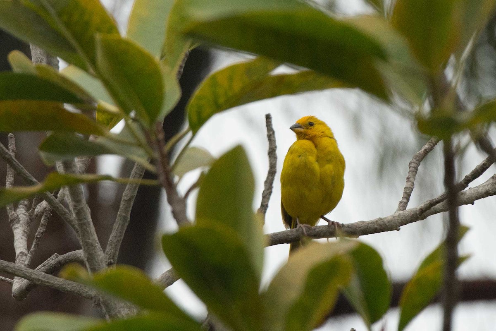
From where this photo was taken, how far away is the tree branch at (270, 166) (millimeters)? Tell me briefly.
Answer: Somewhere near 732 millimeters.
Any idea how wide the tree branch at (270, 166) is (millimeters)? Answer in a sentence.
Answer: I'd put it at 7 millimeters.
